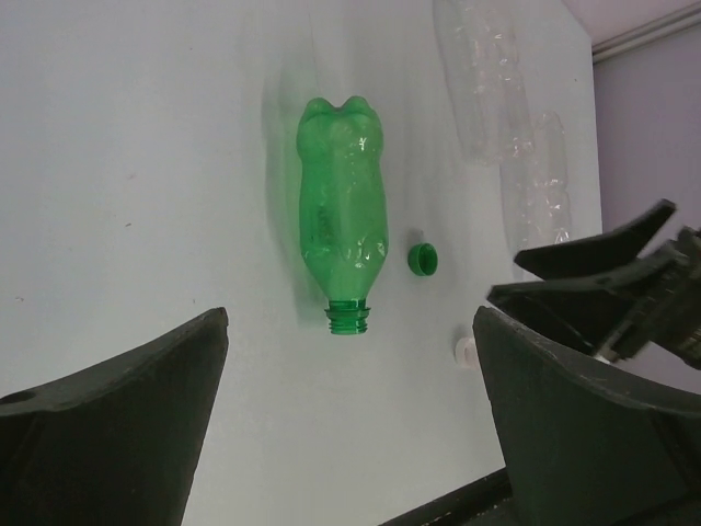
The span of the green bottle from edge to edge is 5.9 cm.
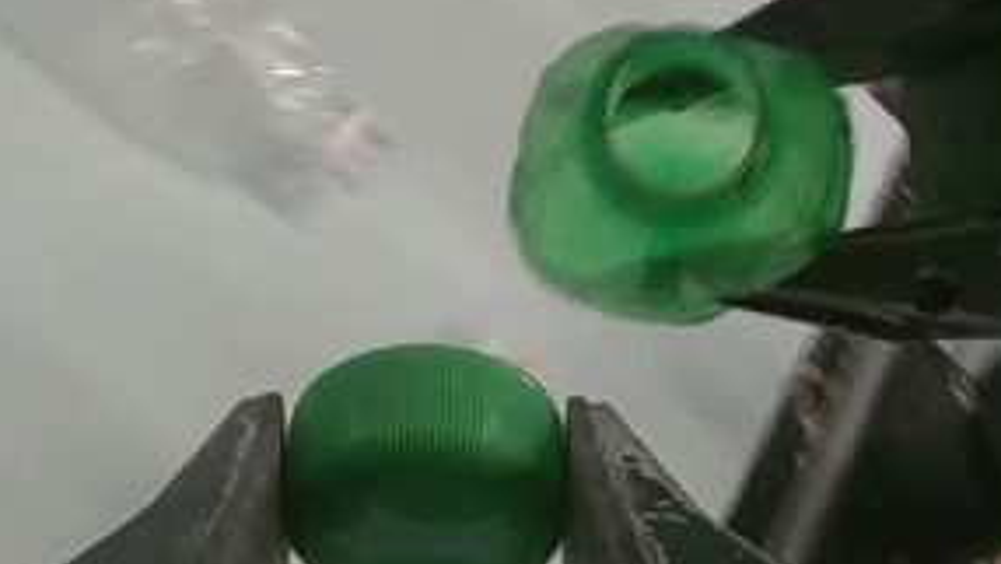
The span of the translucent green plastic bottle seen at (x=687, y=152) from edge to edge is 6.1 cm.
